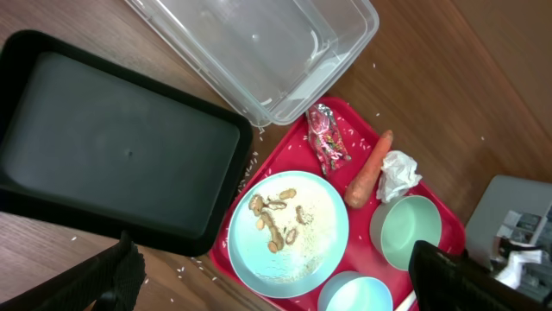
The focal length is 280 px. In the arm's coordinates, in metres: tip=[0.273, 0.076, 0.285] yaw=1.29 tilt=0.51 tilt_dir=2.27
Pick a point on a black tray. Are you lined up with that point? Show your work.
Black tray: pixel (125, 154)
Where the gripper would land: (210, 172)
Error right in the image ≈ -0.103 m
Error up in the image ≈ 0.024 m
Image right, in the arm's axes = (cos(yaw), sin(yaw)) = (cos(1.29), sin(1.29)) = (0.277, 0.961)
Image up, in the arm's axes = (-sin(yaw), cos(yaw)) = (-0.961, 0.277)
Move = error right × image right + error up × image up = -0.103 × (0.277, 0.961) + 0.024 × (-0.961, 0.277) = (-0.052, -0.092) m
New position = tip + move = (0.273, 0.076) + (-0.052, -0.092) = (0.221, -0.016) m
Distance to move = √((-0.052)² + (-0.092)²) = 0.106 m
Lined up (within 0.02 m)? 0.106 ≥ 0.02, so no
